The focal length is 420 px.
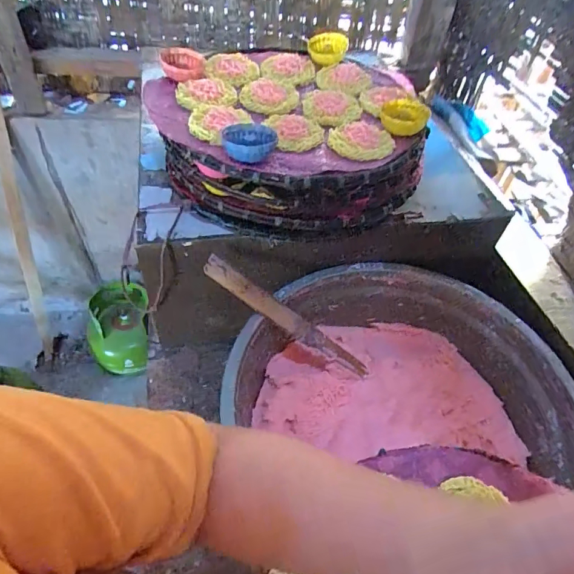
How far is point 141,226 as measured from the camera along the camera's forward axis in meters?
0.53

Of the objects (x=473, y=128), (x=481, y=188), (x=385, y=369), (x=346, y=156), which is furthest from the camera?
(x=473, y=128)

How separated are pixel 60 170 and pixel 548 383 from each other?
125.0cm

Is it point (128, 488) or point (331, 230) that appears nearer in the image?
point (128, 488)

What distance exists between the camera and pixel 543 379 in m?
0.54

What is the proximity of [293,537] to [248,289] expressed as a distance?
31.1 centimetres

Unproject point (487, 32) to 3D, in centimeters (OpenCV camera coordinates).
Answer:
(44.9, -56.9, 94.1)

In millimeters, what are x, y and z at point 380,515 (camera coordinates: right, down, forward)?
(56, 137, 252)

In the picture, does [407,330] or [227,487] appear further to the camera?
[407,330]

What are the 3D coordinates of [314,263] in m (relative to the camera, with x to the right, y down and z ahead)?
(0.038, -0.032, 0.583)

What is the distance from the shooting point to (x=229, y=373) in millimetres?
479

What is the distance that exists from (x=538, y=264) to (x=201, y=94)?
63.7 cm

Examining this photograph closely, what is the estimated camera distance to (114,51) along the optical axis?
42.88 inches

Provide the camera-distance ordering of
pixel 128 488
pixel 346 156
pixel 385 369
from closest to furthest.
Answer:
pixel 128 488, pixel 346 156, pixel 385 369

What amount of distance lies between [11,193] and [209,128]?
1.00m

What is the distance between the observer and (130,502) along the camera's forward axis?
0.23 meters

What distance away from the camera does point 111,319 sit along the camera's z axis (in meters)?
1.38

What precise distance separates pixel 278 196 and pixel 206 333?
28.7cm

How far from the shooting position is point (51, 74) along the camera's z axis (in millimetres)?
1059

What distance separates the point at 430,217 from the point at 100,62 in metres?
0.96

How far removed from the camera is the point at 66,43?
1100 millimetres

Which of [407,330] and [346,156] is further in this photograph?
[407,330]

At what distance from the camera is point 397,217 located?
56.0cm
